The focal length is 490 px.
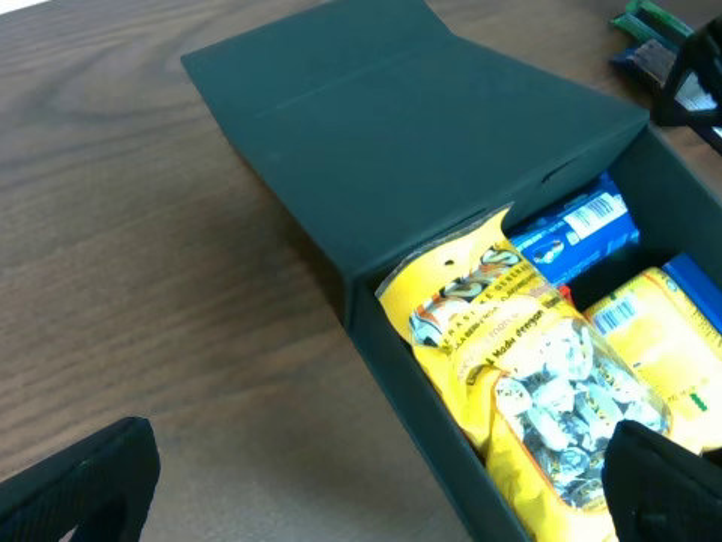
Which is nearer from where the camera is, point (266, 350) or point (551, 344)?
point (551, 344)

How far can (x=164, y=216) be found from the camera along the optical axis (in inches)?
12.78

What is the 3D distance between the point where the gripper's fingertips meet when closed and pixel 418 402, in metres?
0.14

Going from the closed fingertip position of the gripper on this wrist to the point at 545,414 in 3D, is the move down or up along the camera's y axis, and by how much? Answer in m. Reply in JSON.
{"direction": "down", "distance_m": 0.030}

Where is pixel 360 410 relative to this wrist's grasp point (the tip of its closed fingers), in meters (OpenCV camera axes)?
(-0.002, 0.047, 0.189)

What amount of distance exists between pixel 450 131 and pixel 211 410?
213 millimetres

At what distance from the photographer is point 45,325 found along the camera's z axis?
0.29 meters

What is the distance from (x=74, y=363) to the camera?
28.5 centimetres

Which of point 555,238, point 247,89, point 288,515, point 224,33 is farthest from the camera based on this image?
point 224,33

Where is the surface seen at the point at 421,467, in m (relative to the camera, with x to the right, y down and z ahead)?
(0.035, 0.111, 0.274)

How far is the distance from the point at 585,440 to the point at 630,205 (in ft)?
0.54

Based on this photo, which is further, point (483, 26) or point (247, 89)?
point (483, 26)

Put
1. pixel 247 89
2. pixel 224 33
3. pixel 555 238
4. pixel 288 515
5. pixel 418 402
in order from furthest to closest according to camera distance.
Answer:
1. pixel 224 33
2. pixel 247 89
3. pixel 555 238
4. pixel 288 515
5. pixel 418 402

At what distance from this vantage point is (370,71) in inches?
14.39

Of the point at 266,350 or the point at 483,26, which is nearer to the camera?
the point at 266,350

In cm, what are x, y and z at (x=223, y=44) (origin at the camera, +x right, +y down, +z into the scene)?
(-10.7, -17.6, 38.2)

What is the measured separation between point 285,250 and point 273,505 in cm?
15.1

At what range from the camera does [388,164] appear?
0.903 ft

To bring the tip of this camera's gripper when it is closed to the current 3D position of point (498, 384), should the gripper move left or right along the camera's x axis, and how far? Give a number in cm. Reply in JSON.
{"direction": "right", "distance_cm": 6.0}

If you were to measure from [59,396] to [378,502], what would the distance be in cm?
18.8

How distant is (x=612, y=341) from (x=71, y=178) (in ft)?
1.16

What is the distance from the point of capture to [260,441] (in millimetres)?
275

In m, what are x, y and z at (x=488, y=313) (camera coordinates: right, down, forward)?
(0.062, 0.021, 0.235)

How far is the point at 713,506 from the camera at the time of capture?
0.06 meters

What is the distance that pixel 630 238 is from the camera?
29.7 cm

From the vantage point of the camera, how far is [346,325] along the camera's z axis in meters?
0.29

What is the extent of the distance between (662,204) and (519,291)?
118 mm
